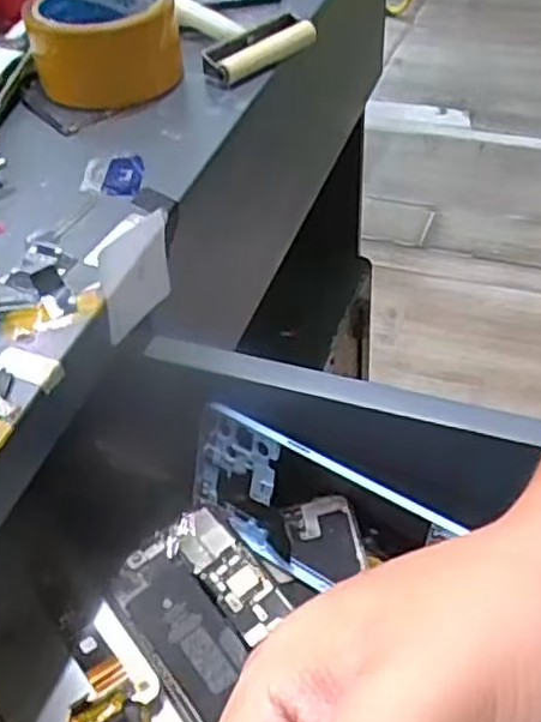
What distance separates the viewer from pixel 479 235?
5.369ft

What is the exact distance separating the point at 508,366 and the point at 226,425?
1046 millimetres

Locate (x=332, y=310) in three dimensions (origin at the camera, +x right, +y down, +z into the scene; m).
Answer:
(0.093, -0.075, 1.146)

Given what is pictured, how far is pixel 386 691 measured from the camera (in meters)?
0.137

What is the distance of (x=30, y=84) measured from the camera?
0.533m

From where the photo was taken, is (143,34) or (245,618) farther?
(143,34)

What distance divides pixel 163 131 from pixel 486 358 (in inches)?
39.95

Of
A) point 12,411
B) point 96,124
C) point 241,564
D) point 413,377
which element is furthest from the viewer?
point 413,377

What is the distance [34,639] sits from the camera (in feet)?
1.316

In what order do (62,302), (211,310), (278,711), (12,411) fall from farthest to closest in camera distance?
(211,310) → (62,302) → (12,411) → (278,711)

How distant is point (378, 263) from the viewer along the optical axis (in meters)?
1.586

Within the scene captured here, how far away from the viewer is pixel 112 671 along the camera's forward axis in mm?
385

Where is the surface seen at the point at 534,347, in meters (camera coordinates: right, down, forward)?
(0.473, -0.024, 1.379)

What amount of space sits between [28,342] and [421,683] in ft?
0.864

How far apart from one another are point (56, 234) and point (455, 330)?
1112 millimetres

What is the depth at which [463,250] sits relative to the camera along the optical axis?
1.609 metres

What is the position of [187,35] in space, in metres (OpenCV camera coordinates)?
(-0.059, -0.234, 0.568)

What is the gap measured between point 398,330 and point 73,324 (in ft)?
3.732

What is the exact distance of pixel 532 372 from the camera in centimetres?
135.1

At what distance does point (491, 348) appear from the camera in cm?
139.1

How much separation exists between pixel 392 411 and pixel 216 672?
0.158 m

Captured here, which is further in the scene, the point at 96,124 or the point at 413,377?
the point at 413,377
